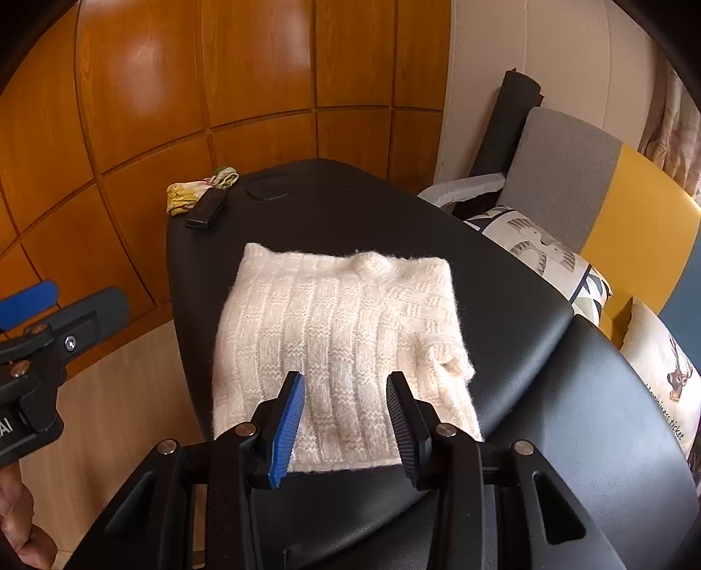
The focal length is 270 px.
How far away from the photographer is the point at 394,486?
0.198 m

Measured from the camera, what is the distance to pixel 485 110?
816mm

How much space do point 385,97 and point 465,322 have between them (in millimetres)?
912

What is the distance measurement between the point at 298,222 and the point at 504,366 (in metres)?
0.412

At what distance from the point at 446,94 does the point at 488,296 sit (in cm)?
112.0

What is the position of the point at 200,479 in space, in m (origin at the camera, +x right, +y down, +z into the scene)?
(-0.044, 0.053, 0.059)

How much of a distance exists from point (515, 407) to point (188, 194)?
0.742 m

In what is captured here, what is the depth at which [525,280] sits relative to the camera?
0.377m

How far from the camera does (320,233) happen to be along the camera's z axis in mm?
454

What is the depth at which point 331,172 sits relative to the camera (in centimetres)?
67.7

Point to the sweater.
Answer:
(333, 350)

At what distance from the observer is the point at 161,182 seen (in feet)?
1.824

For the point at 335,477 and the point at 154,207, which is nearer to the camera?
the point at 335,477

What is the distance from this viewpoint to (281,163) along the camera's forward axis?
74.8 cm

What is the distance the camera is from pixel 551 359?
28.0cm

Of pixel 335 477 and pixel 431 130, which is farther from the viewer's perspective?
pixel 431 130

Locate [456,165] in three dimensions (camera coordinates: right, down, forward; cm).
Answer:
(53.0, -65.6, 108.4)

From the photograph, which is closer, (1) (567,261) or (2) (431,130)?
(1) (567,261)
